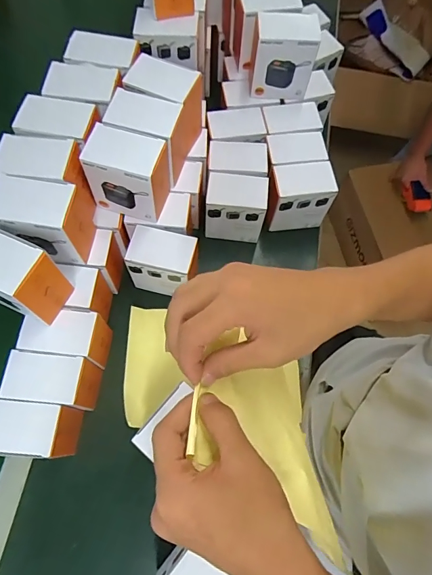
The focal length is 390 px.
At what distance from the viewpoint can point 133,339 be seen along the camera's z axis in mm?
633

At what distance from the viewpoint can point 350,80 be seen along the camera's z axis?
1450 mm

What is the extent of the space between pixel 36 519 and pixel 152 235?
17.58 inches

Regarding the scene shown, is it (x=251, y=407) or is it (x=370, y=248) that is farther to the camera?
(x=370, y=248)

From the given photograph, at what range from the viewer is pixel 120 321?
67.2 centimetres

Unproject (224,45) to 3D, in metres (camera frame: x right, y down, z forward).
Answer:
(0.017, -0.482, 0.769)

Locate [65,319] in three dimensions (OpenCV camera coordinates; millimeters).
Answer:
(-207, 44, 531)

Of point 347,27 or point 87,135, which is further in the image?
point 347,27

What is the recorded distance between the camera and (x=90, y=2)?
874 millimetres

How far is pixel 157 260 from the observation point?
0.575m

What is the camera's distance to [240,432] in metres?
0.265

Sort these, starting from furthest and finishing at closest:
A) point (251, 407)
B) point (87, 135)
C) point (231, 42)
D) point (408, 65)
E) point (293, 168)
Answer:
point (408, 65)
point (231, 42)
point (293, 168)
point (87, 135)
point (251, 407)

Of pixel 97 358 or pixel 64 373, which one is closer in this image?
pixel 64 373

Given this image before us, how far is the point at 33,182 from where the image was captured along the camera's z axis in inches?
18.75

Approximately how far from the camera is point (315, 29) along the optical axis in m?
0.622

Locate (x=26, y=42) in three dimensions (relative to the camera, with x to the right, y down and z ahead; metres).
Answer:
(-0.492, -0.634, 1.000)

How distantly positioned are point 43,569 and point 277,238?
0.632m

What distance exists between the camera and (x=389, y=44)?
1.433 m

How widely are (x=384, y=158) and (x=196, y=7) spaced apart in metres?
1.395

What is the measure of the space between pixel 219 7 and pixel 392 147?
4.038 ft

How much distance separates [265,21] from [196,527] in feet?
2.267

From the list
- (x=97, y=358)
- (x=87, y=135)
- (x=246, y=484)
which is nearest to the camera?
(x=246, y=484)

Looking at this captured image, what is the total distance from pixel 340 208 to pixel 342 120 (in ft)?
1.294
